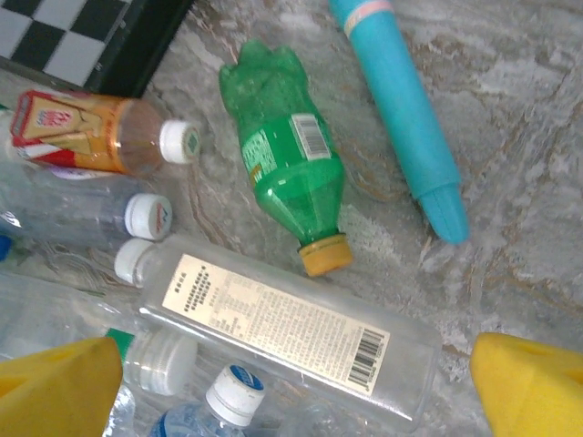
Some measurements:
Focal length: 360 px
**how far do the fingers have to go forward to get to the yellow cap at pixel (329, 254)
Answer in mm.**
110 mm.

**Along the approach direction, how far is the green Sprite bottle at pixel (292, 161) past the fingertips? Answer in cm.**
Approximately 13.2 cm.

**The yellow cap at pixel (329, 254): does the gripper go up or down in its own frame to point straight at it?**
In the end effector's frame, pointing straight at the yellow cap at pixel (329, 254) requires the gripper to move down.

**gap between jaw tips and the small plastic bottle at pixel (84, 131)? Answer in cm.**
About 22.9 cm from the small plastic bottle at pixel (84, 131).

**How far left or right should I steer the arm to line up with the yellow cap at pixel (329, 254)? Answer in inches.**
0.8 in to the right, approximately.

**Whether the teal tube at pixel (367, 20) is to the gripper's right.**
Yes.

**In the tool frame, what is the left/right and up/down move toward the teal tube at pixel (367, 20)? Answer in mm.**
The in-plane displacement from the gripper axis to the teal tube at pixel (367, 20) amounts to 52 mm to the right and 92 mm up.

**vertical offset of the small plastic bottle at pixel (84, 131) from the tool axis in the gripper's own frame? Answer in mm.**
The up/down offset of the small plastic bottle at pixel (84, 131) from the tool axis, in the gripper frame, is 23 mm up.

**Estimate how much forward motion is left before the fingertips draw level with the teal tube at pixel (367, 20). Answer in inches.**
I'd say 8.4 in.

